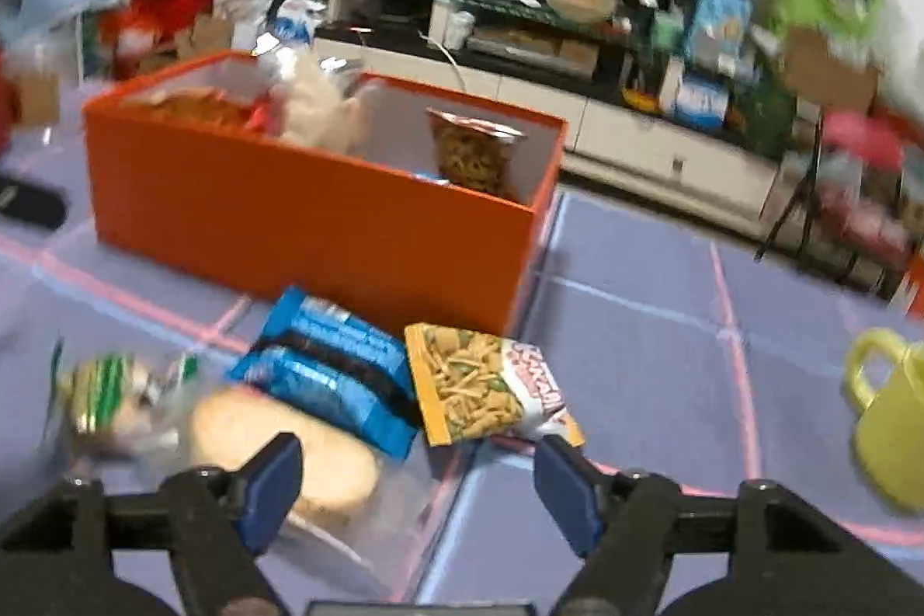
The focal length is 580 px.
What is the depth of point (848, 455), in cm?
29.9
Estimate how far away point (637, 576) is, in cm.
6.4
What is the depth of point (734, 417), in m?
0.317
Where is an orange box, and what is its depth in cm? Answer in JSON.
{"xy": [312, 224], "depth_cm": 29.6}
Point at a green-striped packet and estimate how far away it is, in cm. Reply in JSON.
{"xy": [110, 395], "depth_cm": 22.9}
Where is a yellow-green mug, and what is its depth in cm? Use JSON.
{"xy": [914, 418], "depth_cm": 25.0}
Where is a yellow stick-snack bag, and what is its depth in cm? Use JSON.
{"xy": [487, 387], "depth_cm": 27.2}
